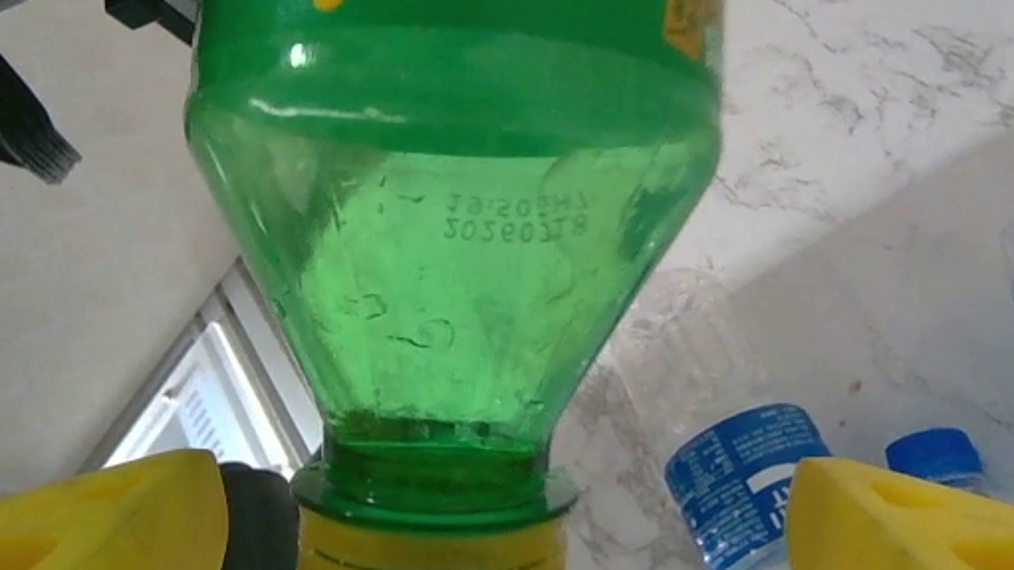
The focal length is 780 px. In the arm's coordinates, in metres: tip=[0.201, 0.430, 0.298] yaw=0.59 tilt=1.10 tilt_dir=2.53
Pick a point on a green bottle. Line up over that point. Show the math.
Green bottle: at (459, 68)
Spot straight below the gripper: (506, 494)
Gap right in the image ≈ 0.023 m (measured in the arm's xy plane; from this camera angle, the point appears left of the landing spot)
Gap up in the image ≈ 0.027 m
Image right, in the arm's axes = (cos(yaw), sin(yaw)) = (cos(0.59), sin(0.59)) = (0.831, 0.556)
Image up, in the arm's axes = (-sin(yaw), cos(yaw)) = (-0.556, 0.831)
Move = gap right · image right + gap up · image up = 0.023 · (0.831, 0.556) + 0.027 · (-0.556, 0.831) = (0.004, 0.035) m
New position = tip + move = (0.201, 0.430) + (0.004, 0.035) = (0.205, 0.465) m
Distance to move = √(0.004² + 0.035²) = 0.035 m
Lined up before the move (within 0.02 m)? 0.035 ≥ 0.02, so no
